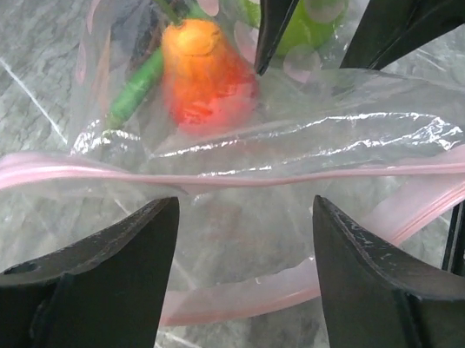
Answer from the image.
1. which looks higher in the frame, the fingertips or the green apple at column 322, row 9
The green apple at column 322, row 9.
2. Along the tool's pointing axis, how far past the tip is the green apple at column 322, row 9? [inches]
5.2 in.
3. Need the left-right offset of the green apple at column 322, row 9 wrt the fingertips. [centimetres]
Right: 4.2 cm.
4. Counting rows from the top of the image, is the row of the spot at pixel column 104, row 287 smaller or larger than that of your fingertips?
Larger.
